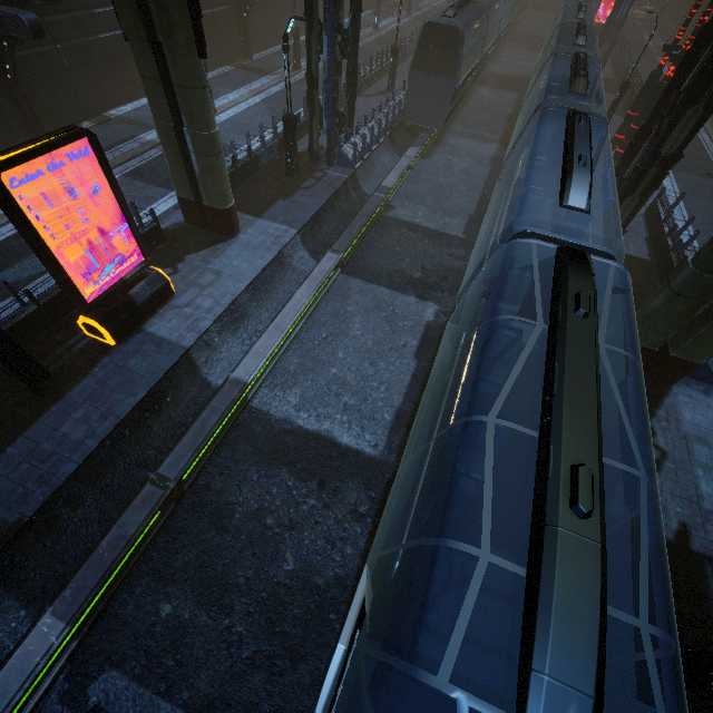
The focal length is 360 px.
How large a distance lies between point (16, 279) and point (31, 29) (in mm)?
9649

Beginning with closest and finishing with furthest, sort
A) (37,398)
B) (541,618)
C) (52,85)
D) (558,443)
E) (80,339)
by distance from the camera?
1. (541,618)
2. (558,443)
3. (37,398)
4. (80,339)
5. (52,85)

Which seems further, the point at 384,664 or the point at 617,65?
the point at 617,65

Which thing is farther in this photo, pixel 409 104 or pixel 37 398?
pixel 409 104

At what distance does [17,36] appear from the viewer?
44.0 feet

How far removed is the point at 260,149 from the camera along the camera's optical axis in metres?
16.9

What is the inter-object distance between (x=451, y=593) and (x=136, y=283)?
36.4ft

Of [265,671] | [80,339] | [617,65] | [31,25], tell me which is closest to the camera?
[265,671]

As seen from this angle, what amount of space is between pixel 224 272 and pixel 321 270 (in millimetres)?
3476

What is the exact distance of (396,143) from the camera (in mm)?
21828

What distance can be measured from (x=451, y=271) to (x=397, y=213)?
478 centimetres

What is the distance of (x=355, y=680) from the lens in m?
3.80

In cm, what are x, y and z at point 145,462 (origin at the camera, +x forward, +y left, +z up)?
(912, 540, -272)

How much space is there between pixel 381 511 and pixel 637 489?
19.8ft

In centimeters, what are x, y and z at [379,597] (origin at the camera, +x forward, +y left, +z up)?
(584, -37, -395)

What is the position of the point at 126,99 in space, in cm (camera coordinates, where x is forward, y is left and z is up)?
(2088, 1347, 1504)

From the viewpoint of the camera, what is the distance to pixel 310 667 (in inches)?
281

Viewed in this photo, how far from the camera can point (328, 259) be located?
1400 centimetres

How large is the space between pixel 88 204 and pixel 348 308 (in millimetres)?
11427

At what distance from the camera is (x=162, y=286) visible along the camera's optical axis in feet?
35.9

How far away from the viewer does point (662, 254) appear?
48.1ft

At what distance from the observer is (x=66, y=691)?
6.67m
